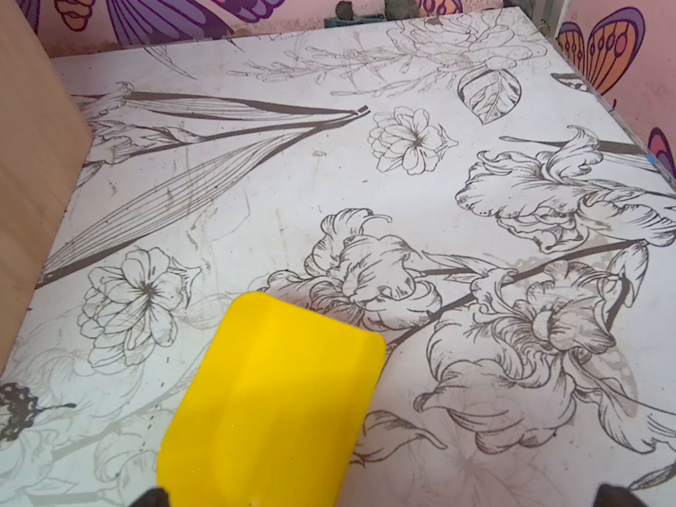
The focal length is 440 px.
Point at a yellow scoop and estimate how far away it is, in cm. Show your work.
Pixel: (261, 439)
Opposite edges: (165, 438), (336, 499)
Span in pixels = sqrt((336 - 165)^2 + (499 - 438)^2) = 182 px
Physical span: about 6.6 cm
Distance from the camera = focal length * physical span / span in pixels = 440 * 6.6 / 182 = 16.0 cm
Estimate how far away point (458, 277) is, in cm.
21.7
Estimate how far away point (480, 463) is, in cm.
16.5
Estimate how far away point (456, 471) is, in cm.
16.4
